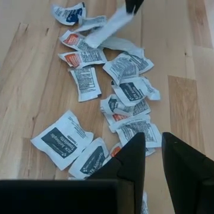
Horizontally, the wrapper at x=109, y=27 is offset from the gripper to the left.
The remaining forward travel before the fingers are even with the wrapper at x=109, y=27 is 7.8 in.
